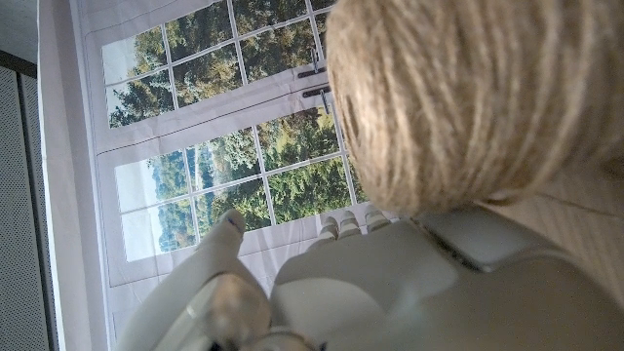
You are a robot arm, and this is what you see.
Question: Work out how far the surface at (323, 164) is from the camera's viewpoint. Give it in inches.
Answer: 20.5in.

Question: quick q: the surface at (105, 325) under 9in from the cam? (yes/no)
Answer: No.

Question: What's the camera depth reading for the surface at (351, 188) in inches?
Answer: 20.2in.

Question: What is the direct line distance between the surface at (53, 203) and the surface at (128, 72) in inches?
Answer: 15.2in.

Question: distance from camera to the surface at (128, 72) in inches?
Answer: 23.9in.

